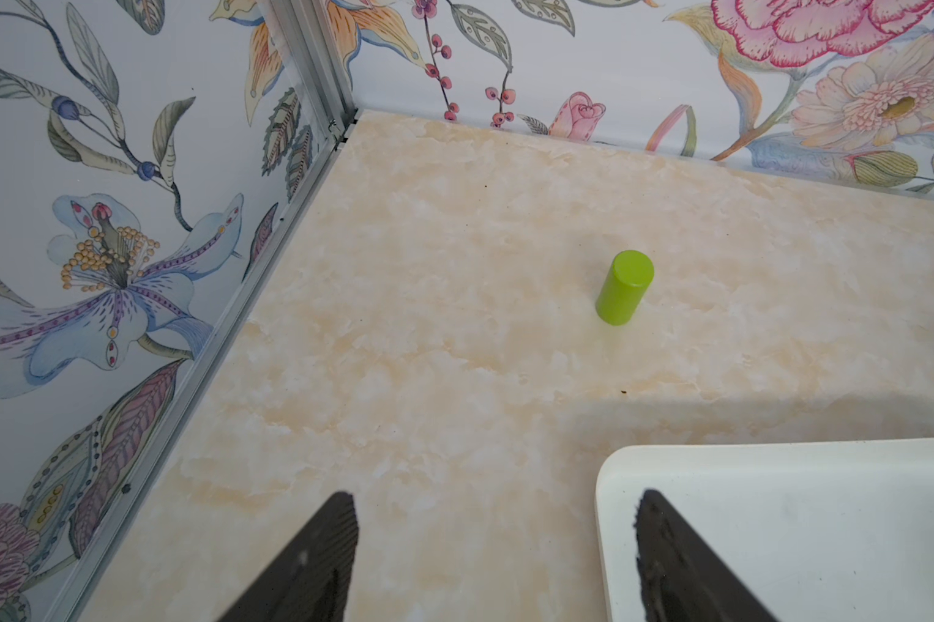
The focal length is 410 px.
Q: Moving the small green cylinder seen at (632, 270) toward the white tray seen at (877, 537): is that a move to the left or to the right in this view?
a: right
b: left
A: a
Q: The small green cylinder seen at (632, 270) won't move. To reach it, does the white tray seen at (877, 537) go up or down in the image?
a: down
b: up
A: b
